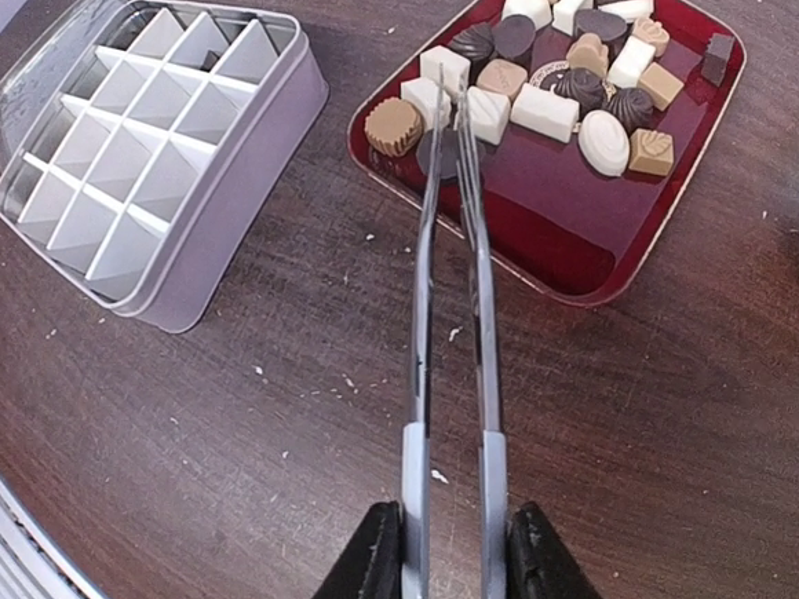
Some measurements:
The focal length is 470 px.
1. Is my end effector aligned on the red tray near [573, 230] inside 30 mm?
no
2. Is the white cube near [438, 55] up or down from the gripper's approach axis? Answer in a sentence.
It's up in the gripper's frame.
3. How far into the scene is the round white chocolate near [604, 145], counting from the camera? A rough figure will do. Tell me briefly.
Around 236 mm.
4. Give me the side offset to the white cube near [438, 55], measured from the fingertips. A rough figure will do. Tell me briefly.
About 7 mm to the left.
